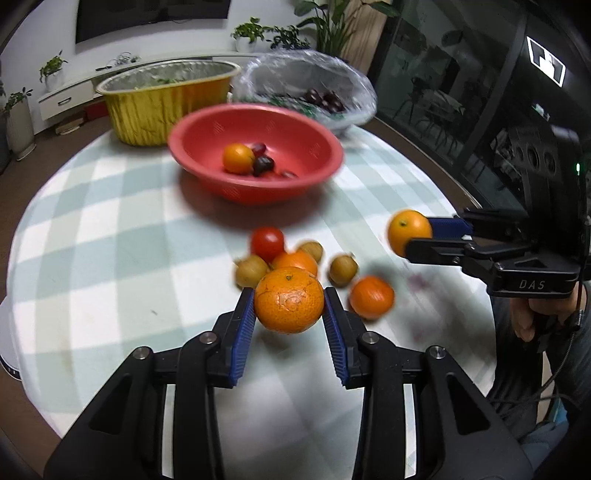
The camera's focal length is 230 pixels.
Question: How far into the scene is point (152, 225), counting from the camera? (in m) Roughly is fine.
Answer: Roughly 0.20 m.

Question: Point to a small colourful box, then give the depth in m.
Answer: I don't see a small colourful box.

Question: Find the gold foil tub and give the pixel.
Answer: (166, 106)

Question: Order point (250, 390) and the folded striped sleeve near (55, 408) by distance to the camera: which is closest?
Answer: This image doesn't seem to have a folded striped sleeve in it.

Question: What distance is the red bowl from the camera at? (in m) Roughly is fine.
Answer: The depth is 0.27 m.

